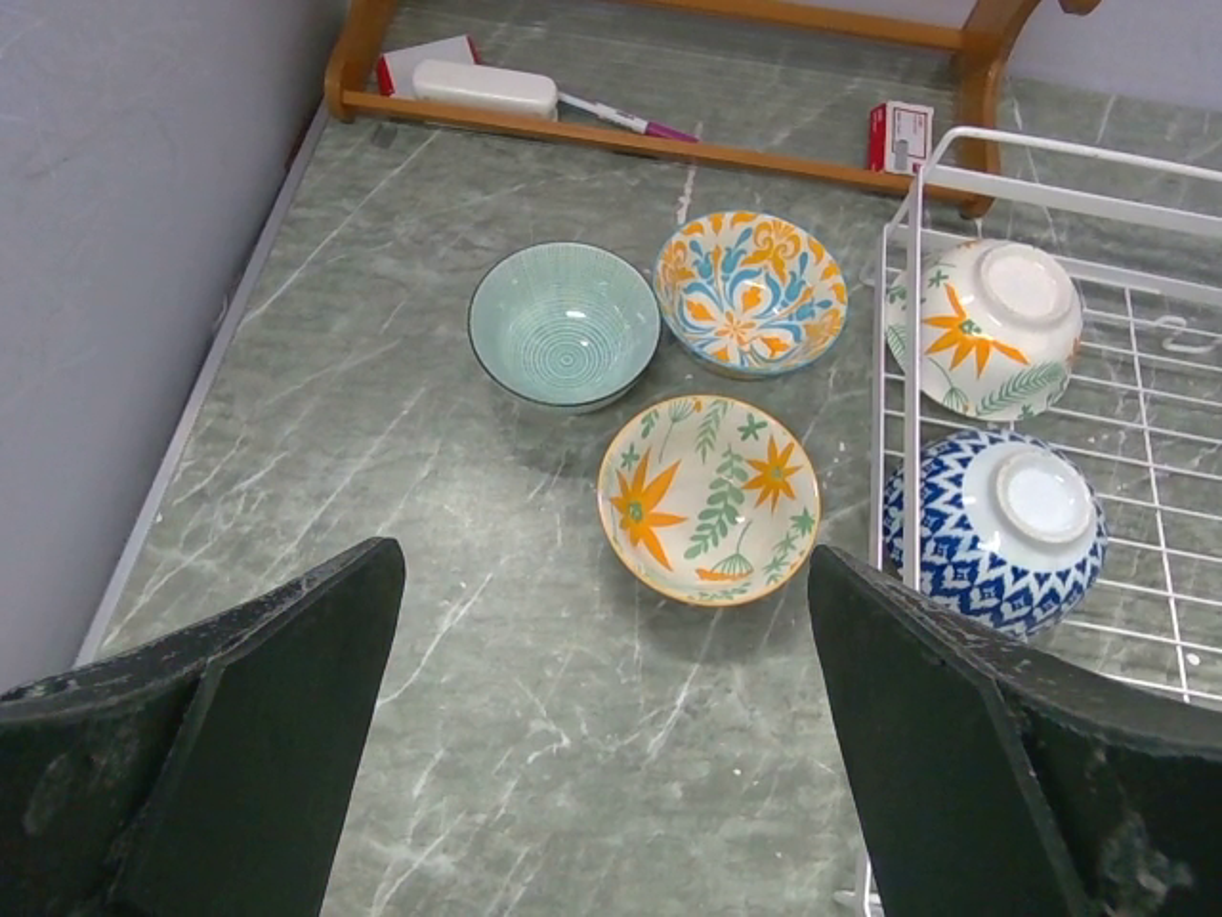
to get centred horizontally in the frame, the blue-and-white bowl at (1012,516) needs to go left.
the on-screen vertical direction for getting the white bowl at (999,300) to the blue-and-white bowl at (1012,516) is down
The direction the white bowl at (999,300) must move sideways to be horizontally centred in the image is left.
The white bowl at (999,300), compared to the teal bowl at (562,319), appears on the right side in the image.
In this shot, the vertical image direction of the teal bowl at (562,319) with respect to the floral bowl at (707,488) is up.
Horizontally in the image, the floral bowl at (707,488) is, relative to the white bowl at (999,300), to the left.
